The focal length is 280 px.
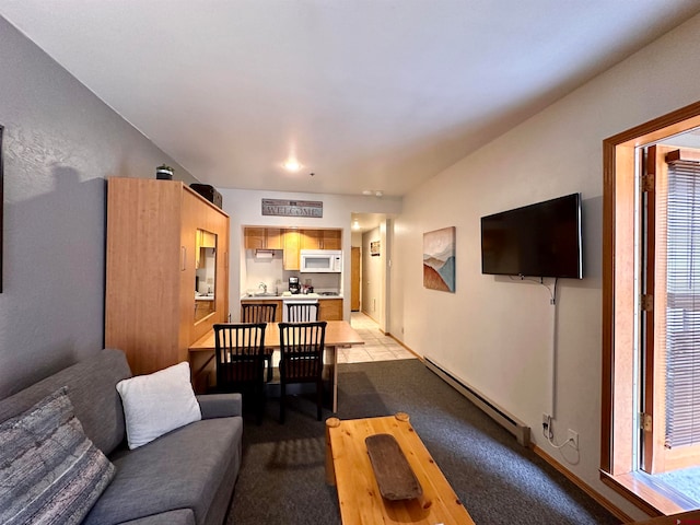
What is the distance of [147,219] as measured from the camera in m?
2.14

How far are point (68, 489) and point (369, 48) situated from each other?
7.91ft

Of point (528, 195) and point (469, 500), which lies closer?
point (469, 500)

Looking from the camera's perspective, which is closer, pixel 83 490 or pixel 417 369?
pixel 83 490

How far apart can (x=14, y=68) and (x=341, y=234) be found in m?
4.34

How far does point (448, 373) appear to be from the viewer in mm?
3498

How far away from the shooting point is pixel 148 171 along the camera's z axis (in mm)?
2766

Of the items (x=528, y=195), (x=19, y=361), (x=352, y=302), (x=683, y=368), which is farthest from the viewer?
(x=352, y=302)

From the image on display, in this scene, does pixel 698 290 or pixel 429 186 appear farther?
pixel 429 186

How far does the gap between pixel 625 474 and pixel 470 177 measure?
8.67 feet

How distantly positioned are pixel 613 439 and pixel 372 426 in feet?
4.75

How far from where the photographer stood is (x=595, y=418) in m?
1.81

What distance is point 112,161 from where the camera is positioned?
7.23ft

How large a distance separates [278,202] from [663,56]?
14.2 ft

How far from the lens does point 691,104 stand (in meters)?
1.36

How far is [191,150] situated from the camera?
3.03 m

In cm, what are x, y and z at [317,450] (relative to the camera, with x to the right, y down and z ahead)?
(-26, 151, 228)

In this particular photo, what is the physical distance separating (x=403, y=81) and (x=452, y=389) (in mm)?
3187

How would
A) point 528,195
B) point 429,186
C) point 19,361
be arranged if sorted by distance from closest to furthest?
1. point 19,361
2. point 528,195
3. point 429,186

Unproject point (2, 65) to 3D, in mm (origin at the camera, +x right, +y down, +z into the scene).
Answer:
(-1674, -952, 1365)

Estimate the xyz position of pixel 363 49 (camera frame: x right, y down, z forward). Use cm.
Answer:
(8, -118, 157)

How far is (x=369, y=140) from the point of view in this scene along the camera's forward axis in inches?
107

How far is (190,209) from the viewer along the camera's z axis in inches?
95.9
